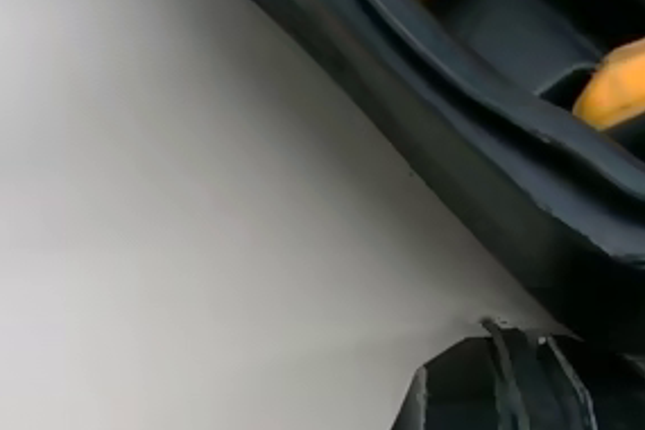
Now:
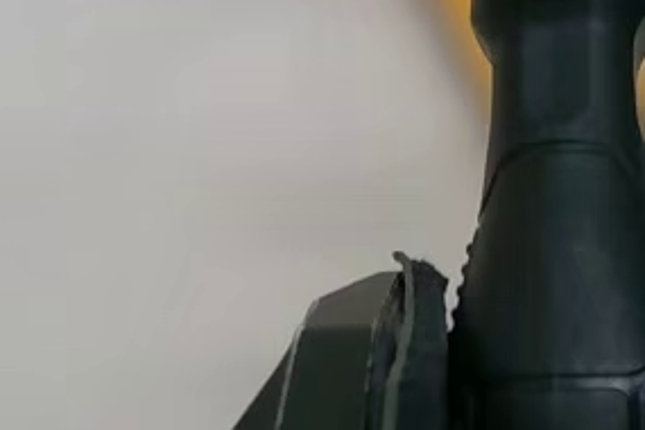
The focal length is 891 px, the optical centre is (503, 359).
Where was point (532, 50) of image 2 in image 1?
moved
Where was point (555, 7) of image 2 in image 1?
moved
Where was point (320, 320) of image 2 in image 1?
on the gripper
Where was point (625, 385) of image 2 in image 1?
moved
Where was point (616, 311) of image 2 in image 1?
moved
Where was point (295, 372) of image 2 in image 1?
on the gripper
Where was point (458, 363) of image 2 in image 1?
on the gripper
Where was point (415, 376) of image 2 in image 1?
on the gripper
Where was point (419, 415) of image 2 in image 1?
on the gripper
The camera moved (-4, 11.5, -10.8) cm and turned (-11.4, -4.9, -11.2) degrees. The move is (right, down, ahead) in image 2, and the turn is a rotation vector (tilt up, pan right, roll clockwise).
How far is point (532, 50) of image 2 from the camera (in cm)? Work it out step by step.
Match in image 1: it moved, so can't triangulate
Depth ≈ 9.0 cm
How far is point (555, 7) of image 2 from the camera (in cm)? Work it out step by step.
Match in image 1: it moved, so can't triangulate
Depth ≈ 9.1 cm
